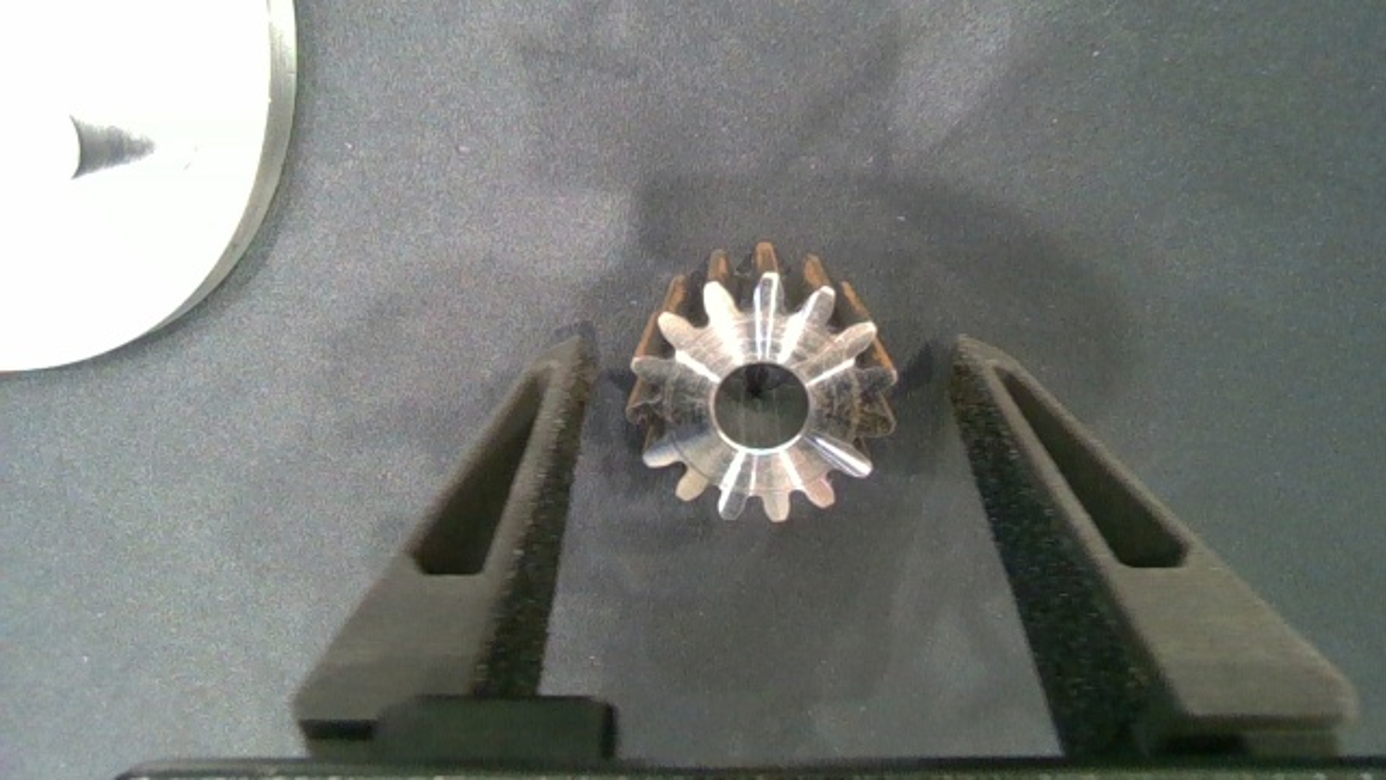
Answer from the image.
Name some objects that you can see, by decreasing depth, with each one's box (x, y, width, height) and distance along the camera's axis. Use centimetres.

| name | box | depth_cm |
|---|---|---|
| silver metal disc | [0, 0, 297, 370] | 11.5 |
| metal gear | [628, 243, 269, 279] | 11.4 |

